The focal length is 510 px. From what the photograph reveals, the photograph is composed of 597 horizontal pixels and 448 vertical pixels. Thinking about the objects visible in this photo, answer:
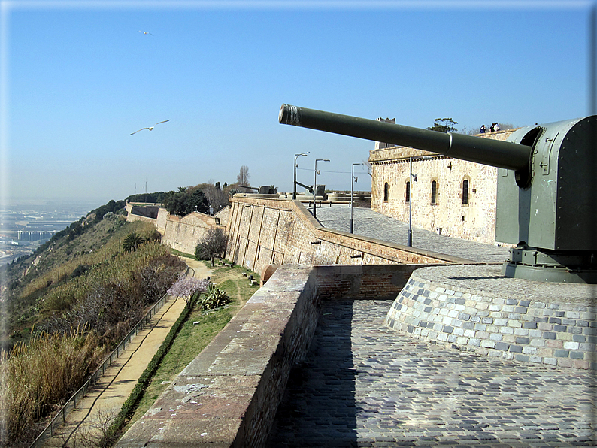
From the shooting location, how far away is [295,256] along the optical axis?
22750 millimetres

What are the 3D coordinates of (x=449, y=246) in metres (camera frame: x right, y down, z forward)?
(5.34, 0.79, 17.94)

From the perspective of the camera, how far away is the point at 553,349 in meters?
4.91

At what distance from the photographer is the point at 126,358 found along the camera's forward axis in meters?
15.6

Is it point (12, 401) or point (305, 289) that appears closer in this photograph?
point (305, 289)

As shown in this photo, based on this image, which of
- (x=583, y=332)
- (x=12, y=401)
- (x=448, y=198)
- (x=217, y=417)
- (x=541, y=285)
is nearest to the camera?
(x=217, y=417)

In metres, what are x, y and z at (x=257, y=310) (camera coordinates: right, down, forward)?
(-0.40, 0.84, 4.93)

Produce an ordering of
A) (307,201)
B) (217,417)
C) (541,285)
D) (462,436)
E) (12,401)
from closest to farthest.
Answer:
(217,417) < (462,436) < (541,285) < (12,401) < (307,201)

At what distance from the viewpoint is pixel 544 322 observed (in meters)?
5.05

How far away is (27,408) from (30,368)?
6.75 feet

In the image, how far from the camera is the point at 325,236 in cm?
1902

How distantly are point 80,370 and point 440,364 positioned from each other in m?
11.3

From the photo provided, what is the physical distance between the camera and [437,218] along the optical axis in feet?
75.6

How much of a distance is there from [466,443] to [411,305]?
300cm

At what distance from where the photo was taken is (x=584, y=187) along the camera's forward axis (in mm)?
5734

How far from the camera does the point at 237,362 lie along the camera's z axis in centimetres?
337

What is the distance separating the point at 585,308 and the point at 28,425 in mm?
10378

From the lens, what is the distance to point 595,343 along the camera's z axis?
4816mm

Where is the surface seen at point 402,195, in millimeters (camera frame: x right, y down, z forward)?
(5475, -1482, 26625)

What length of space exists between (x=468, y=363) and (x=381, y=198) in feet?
79.7

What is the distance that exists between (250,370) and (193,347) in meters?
13.1

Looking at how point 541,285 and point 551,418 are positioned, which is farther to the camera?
point 541,285

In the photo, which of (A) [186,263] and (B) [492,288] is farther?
(A) [186,263]
